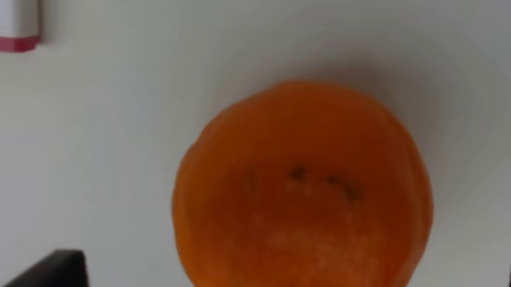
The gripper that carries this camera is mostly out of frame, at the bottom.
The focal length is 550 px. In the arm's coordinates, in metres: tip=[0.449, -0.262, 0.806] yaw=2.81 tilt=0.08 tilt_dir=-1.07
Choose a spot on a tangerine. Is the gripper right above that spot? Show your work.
Tangerine: pixel (303, 209)
Spot straight below the gripper: (303, 215)
Gap right in the image ~ 0.001 m
Gap up in the image ~ 0.001 m
Image right, in the arm's axes = (cos(yaw), sin(yaw)) = (cos(2.81), sin(2.81)) = (-0.946, 0.326)
Image up, in the arm's axes = (-sin(yaw), cos(yaw)) = (-0.326, -0.946)
Move = gap right * image right + gap up * image up = 0.001 * (-0.946, 0.326) + 0.001 * (-0.326, -0.946) = (-0.001, -0.001) m
Target = tip + move = (0.449, -0.262) + (-0.001, -0.001) = (0.448, -0.263) m
Length of the move = sqrt((-0.001)**2 + (-0.001)**2) = 0.001 m
Lined up (within 0.02 m)? 0.001 < 0.02, so yes
